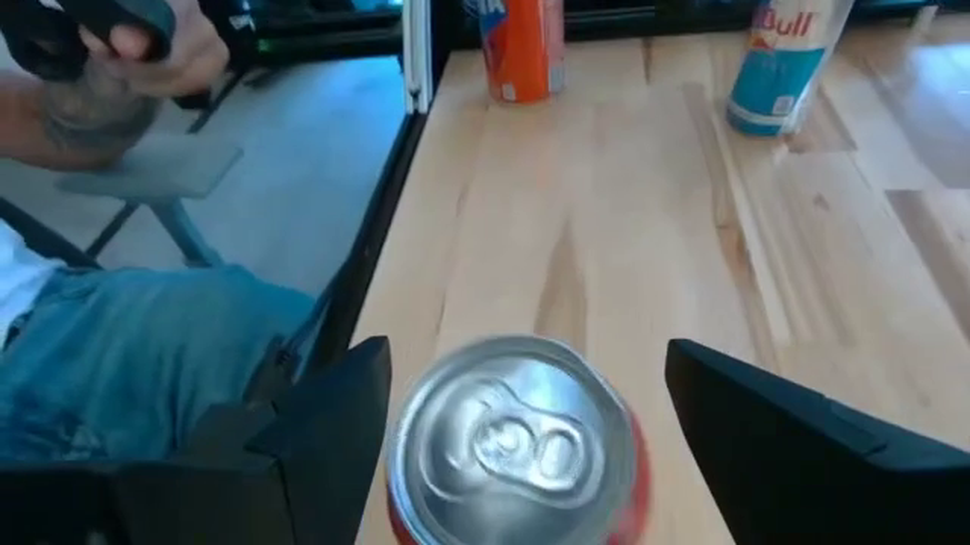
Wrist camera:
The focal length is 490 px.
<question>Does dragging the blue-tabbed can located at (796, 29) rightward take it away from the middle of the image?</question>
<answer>Yes.</answer>
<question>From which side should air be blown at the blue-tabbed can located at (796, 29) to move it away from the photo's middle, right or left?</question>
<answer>Left.</answer>
